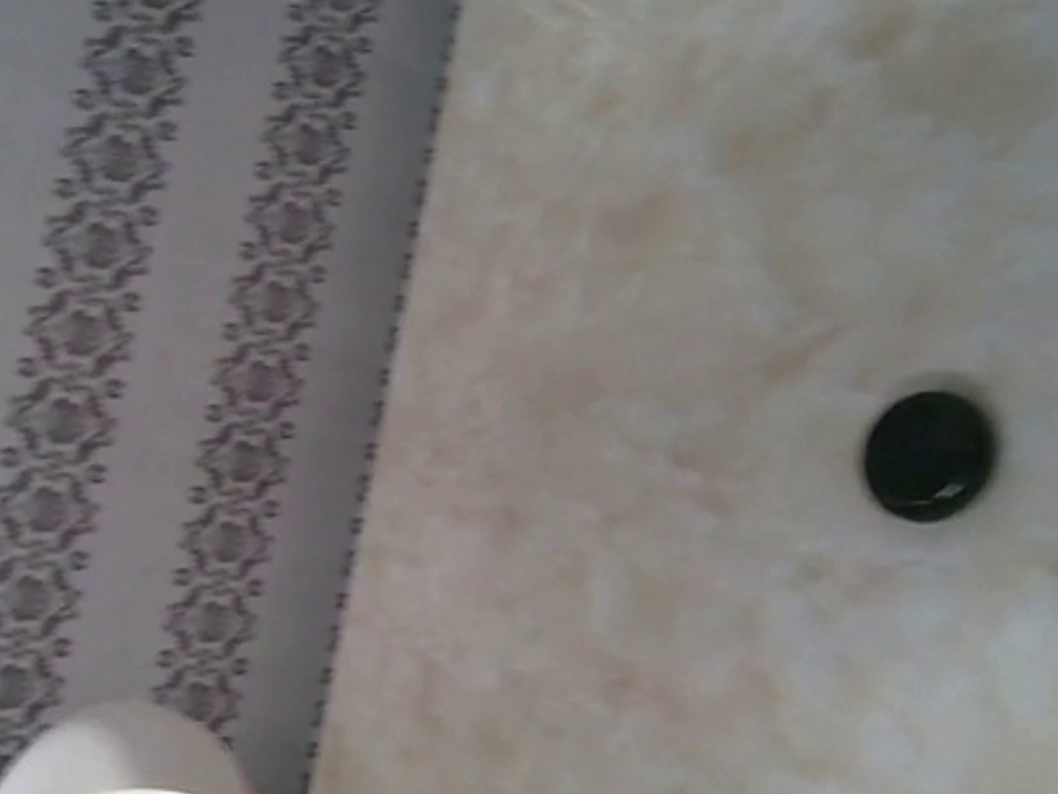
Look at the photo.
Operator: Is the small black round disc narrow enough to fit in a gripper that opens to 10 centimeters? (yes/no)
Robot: Yes
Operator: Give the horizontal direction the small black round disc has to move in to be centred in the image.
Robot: Left
